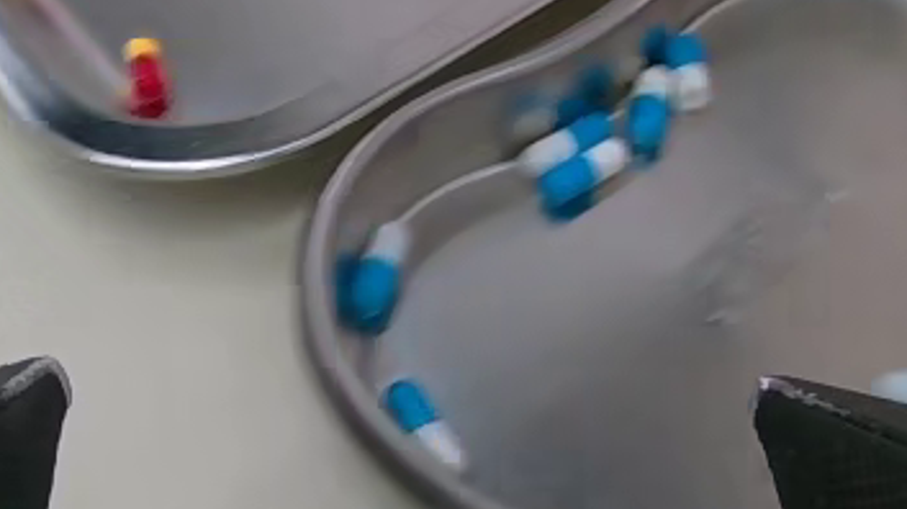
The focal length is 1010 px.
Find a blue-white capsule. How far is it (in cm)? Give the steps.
Position in the image: (407, 402)
Edges: (389, 386), (464, 460)
Size in pixels = sqrt((464 - 389)^2 + (460 - 386)^2) = 105 px
Real size: about 1.8 cm
Depth = focal length * real size / size in pixels = 1010 * 1.8 / 105 = 17.3 cm
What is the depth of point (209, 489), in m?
0.180
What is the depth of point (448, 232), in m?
0.199
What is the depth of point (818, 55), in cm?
21.5
